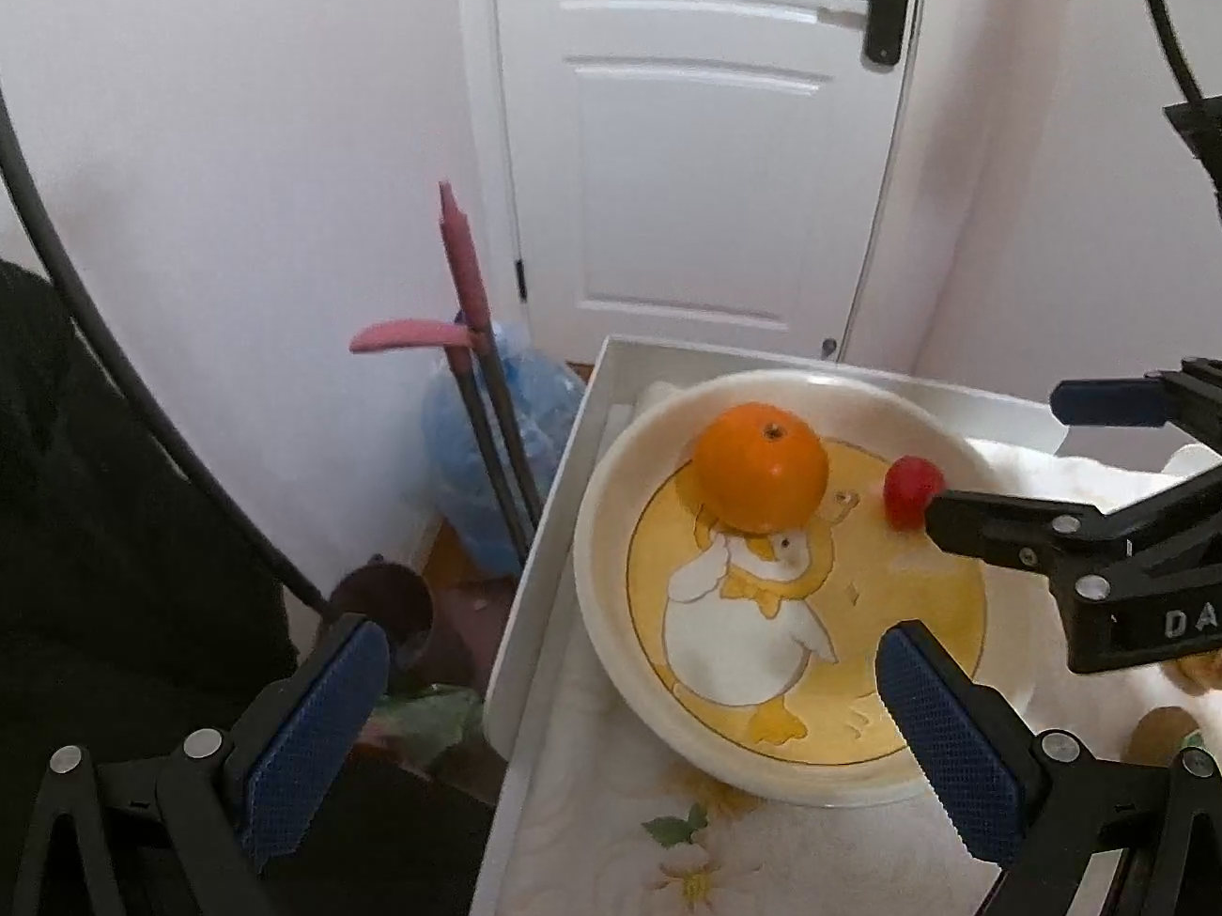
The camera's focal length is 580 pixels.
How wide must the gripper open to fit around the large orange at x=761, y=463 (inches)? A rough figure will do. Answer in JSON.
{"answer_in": 2}
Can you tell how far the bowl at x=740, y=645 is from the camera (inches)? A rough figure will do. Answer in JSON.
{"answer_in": 8}
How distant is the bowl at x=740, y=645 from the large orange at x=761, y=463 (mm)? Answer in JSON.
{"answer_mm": 71}
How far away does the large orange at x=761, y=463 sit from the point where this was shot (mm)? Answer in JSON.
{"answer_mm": 219}
